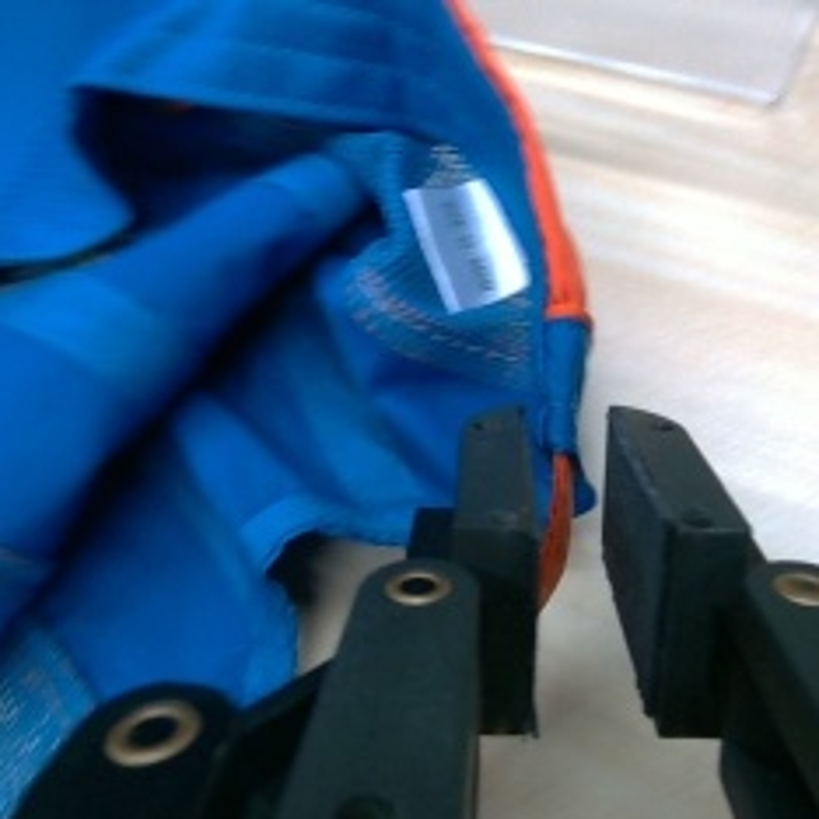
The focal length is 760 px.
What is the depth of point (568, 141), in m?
0.18
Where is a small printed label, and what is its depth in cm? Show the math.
Location: (467, 236)
Edges: (425, 256), (506, 224)
Size in the image = √((506 − 425)² + (256 − 224)²) = 87 px
Physical size ≈ 1.7 cm
Depth = focal length × physical size ÷ size in the image = 760 × 1.7 ÷ 87 = 14.9 cm
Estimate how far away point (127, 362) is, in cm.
12.0
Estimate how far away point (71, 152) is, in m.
0.17
